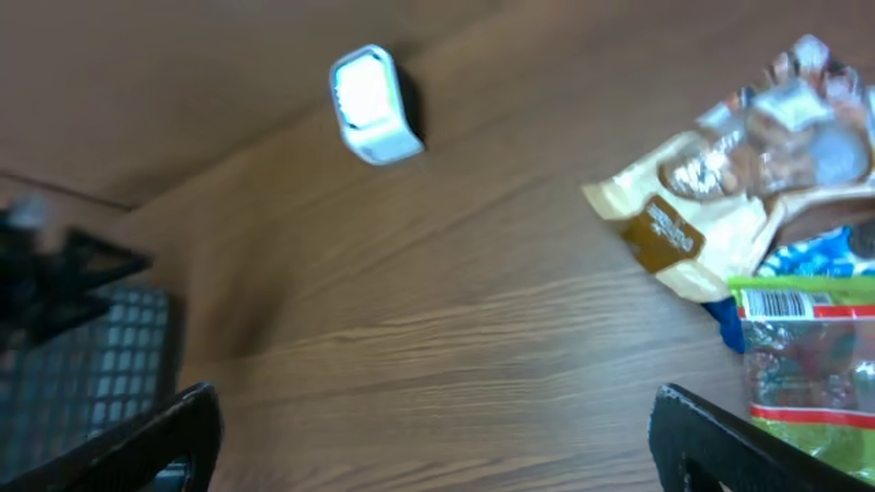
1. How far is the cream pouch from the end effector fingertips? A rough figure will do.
39 centimeters
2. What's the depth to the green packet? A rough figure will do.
30 centimeters
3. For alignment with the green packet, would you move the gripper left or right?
right
